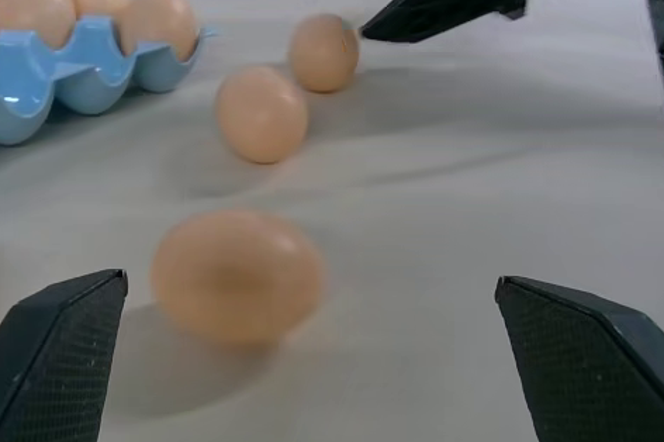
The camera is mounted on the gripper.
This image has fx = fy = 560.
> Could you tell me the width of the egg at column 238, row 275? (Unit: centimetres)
I'd say 5.2 centimetres.
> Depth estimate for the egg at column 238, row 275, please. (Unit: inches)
Maybe 6.1 inches.
